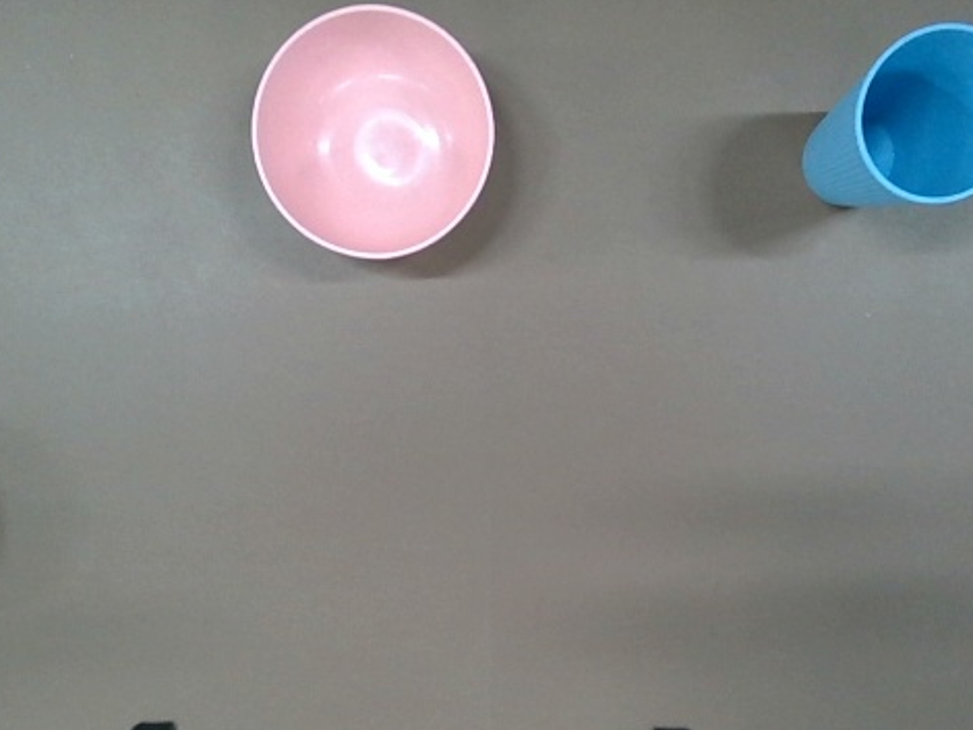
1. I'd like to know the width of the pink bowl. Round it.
In reality, the pink bowl is 13 centimeters wide.
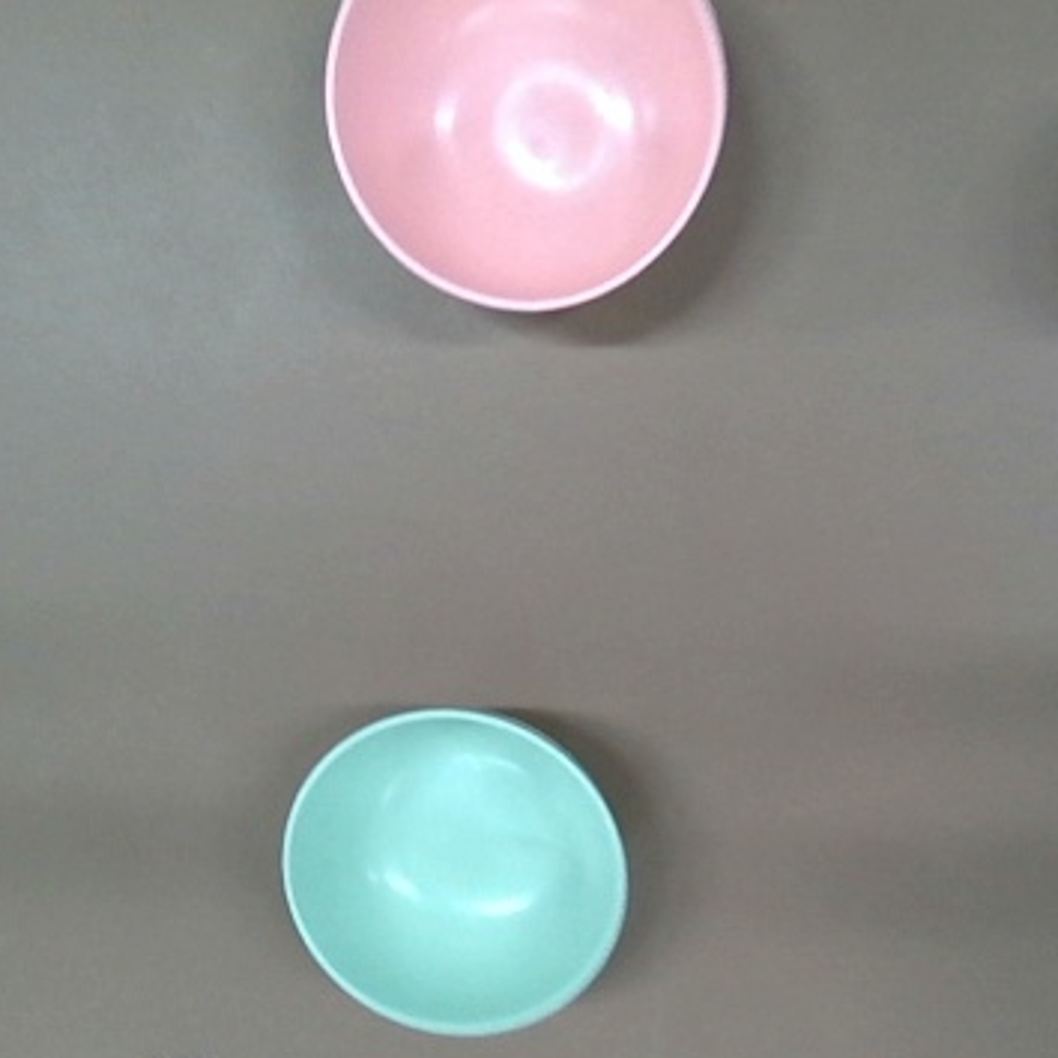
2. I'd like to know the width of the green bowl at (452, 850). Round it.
In reality, the green bowl at (452, 850) is 14 centimeters wide.
